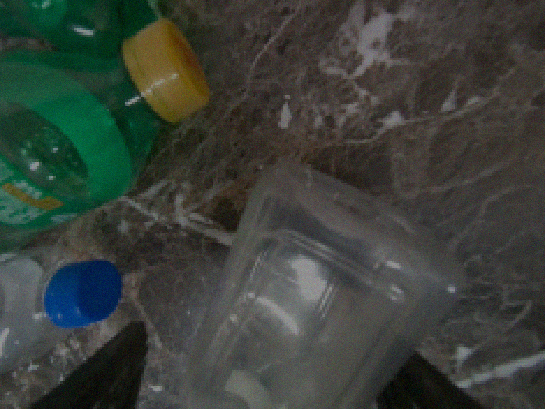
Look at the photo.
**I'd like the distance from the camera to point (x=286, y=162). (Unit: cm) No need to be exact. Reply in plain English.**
It's about 12 cm away.

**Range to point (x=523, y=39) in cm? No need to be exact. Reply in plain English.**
About 10 cm.

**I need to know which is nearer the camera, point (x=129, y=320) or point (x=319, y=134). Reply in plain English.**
Point (x=319, y=134) is nearer the lens.

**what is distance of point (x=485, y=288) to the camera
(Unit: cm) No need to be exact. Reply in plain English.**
Around 11 cm.

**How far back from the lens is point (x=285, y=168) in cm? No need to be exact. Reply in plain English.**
11 cm.

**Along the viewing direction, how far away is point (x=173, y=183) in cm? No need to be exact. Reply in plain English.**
12 cm, roughly.

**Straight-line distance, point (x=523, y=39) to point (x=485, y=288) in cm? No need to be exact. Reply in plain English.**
approx 10 cm

